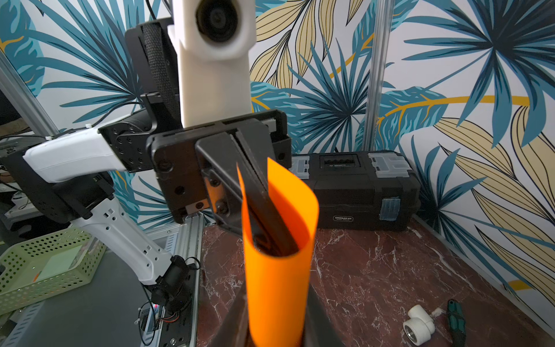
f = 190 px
Relative to the camera, the spot at <62, 241> is deeper than the spot at <223, 269> by 135 mm.
Of the spot at <77, 82> and the spot at <502, 22>, the one with the larger depth is the spot at <77, 82>.
Of the spot at <219, 140> and the spot at <477, 38>, the one with the larger depth is the spot at <477, 38>.
The Euclidean distance from the spot at <223, 269> to the spot at <349, 300> measures 365 mm.
From where the picture was taken, the spot at <349, 300> is about 483 mm away.
The direct distance between the spot at <477, 38> and the spot at <77, 82> works out to 960 mm.
